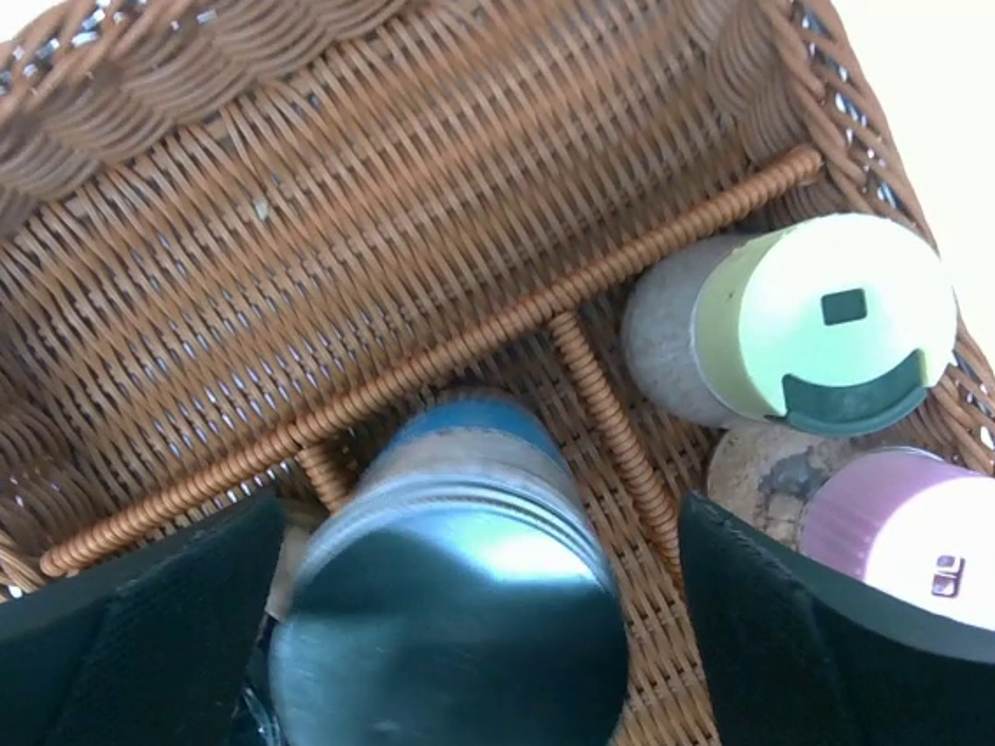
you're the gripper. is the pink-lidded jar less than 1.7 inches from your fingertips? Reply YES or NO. NO.
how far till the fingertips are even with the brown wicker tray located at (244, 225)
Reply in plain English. The forward offset of the brown wicker tray from the gripper's fingertips along the gripper's pointing direction is 4.8 inches.
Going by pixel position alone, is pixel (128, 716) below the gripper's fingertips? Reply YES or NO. YES.
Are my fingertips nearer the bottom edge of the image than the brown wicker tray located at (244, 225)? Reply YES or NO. YES.
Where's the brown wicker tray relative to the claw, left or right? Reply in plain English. Aligning the TCP with the brown wicker tray requires a shift to the left.
